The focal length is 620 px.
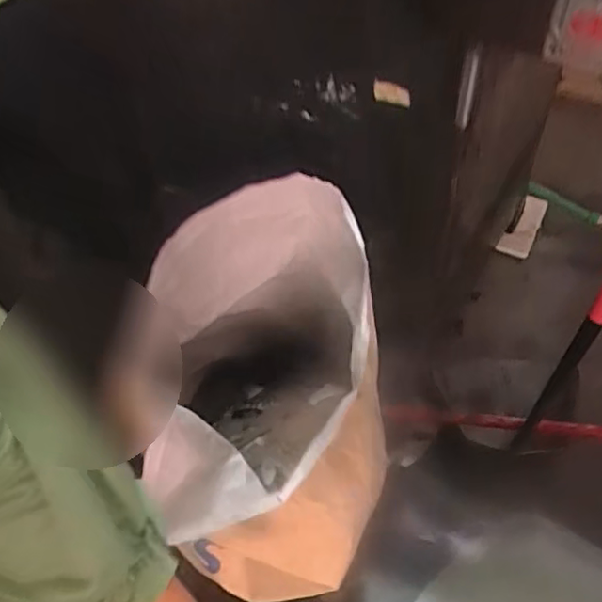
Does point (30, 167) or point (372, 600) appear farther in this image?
point (30, 167)

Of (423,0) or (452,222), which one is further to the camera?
(452,222)

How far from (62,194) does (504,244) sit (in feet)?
3.315

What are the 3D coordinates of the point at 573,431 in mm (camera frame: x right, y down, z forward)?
(486, 232, 1069)

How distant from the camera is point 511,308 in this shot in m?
1.512

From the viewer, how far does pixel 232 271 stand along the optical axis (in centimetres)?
79.1

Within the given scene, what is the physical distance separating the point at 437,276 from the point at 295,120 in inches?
13.04

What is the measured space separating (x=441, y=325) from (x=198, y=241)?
69.0cm

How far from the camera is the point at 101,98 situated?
104.4 centimetres

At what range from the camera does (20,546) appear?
1.151 ft

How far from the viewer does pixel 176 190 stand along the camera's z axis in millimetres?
1150

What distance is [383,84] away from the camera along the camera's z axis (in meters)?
0.703

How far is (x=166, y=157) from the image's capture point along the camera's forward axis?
1.099 m

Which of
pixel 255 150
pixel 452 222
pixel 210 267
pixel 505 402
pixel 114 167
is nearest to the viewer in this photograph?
pixel 210 267

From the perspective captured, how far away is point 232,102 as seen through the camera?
2.886 feet

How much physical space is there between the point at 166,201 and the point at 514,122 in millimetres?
633

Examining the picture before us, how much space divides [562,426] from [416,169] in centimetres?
56.7

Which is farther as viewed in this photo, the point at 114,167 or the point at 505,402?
the point at 505,402

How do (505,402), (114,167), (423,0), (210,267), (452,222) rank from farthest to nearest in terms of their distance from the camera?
(505,402), (114,167), (452,222), (210,267), (423,0)

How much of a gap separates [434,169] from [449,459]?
724 millimetres

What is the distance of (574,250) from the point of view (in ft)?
5.011

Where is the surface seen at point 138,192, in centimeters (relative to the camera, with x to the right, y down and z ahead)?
(-30.5, -20.4, 122.0)

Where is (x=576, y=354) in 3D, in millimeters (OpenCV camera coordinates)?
(339, 65, 743)
